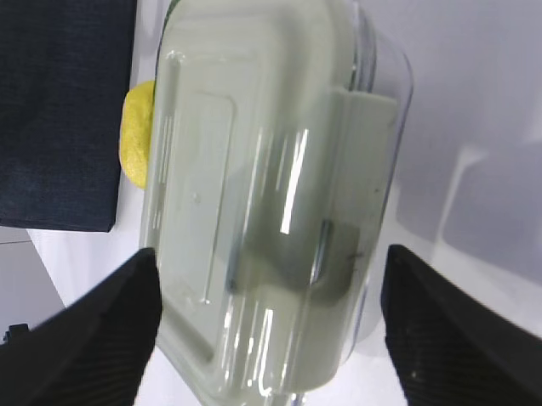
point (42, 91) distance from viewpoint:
301 millimeters
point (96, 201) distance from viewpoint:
358 millimeters
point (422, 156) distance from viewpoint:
138 millimeters
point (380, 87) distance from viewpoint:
115 millimeters
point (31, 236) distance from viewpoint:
694 millimeters
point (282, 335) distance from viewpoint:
119 millimeters
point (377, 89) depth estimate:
112 millimeters
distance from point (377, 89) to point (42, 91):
275 millimeters
